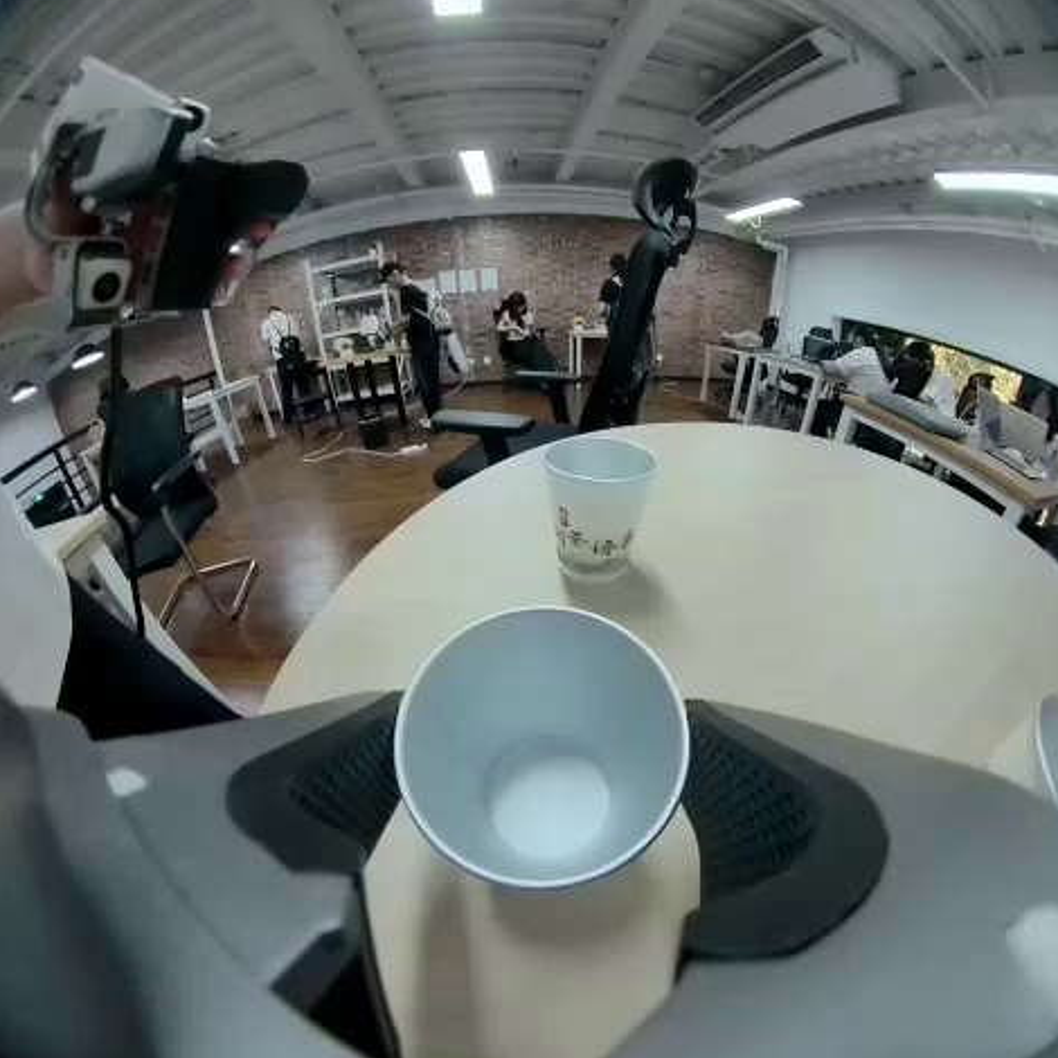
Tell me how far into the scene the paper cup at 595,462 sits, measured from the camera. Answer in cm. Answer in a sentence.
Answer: Looking through the camera, the paper cup at 595,462 is about 24.4 centimeters away.
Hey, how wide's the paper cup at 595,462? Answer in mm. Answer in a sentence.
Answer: The paper cup at 595,462 is roughly 58 millimeters across.
